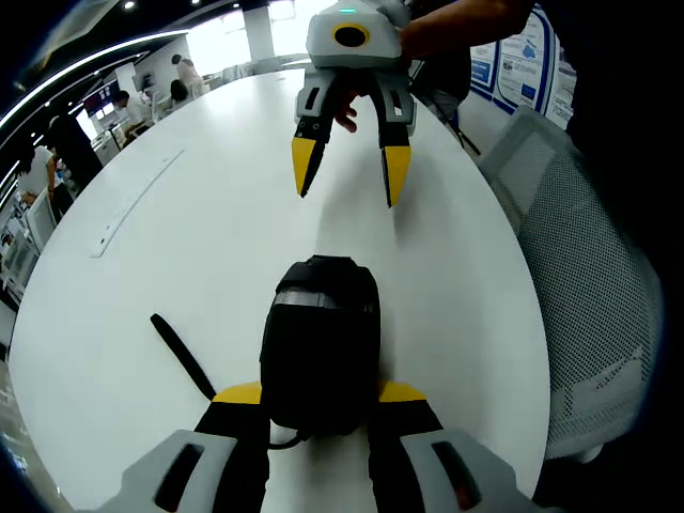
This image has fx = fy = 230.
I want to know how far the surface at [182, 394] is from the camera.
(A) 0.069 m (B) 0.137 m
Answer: B
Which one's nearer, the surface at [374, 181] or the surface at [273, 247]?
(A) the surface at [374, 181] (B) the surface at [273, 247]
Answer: B
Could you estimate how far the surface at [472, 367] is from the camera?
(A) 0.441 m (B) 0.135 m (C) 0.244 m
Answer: B
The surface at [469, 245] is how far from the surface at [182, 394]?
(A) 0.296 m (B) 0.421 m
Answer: A
